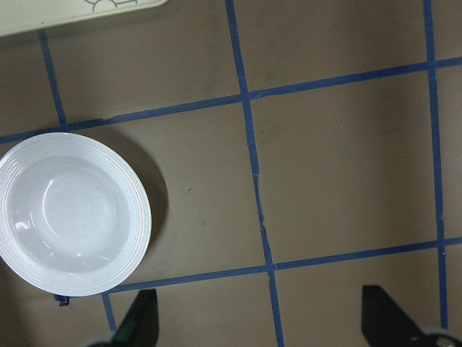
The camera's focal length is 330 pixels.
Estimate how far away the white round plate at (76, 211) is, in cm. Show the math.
Physical size ≈ 22.2 cm
Edges: (75, 134), (75, 296)
Size in the image = 296 - 134 = 162 px
Distance = focal length × physical size / size in the image = 330 × 22.2 / 162 = 45.2 cm
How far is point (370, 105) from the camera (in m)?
0.433
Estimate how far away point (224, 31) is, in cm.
42.2
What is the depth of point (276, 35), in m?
0.422
